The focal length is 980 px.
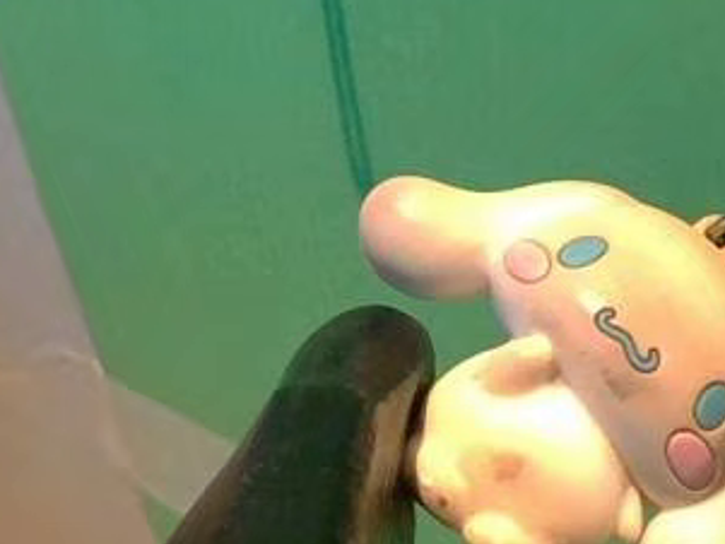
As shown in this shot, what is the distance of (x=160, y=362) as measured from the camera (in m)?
0.219

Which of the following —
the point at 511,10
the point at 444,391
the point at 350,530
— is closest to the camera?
the point at 350,530

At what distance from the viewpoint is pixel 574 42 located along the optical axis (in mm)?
109

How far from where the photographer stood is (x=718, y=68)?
0.317 ft

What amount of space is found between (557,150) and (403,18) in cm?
2.7

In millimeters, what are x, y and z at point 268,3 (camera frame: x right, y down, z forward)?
(-13, -38, 141)

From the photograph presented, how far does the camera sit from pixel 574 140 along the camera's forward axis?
114 millimetres

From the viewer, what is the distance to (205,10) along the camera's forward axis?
15.1cm

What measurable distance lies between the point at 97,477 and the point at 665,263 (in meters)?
0.227

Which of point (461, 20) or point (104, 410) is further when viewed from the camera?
point (104, 410)

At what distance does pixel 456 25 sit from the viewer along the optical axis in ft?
0.394

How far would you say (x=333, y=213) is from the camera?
15.4 centimetres

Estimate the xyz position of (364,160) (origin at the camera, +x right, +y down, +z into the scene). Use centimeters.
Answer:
(0.1, -1.6, 14.3)

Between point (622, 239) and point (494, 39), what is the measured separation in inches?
1.63

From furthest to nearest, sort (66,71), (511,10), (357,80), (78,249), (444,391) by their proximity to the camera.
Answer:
(78,249), (66,71), (357,80), (511,10), (444,391)

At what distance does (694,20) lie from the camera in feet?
0.319

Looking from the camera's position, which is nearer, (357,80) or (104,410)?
(357,80)

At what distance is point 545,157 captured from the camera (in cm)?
11.9

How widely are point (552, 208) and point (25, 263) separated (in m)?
0.181

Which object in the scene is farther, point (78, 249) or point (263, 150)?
point (78, 249)

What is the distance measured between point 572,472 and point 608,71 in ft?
0.156

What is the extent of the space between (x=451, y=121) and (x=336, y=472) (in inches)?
2.60

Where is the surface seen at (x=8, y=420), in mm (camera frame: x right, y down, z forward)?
(-103, 44, 308)
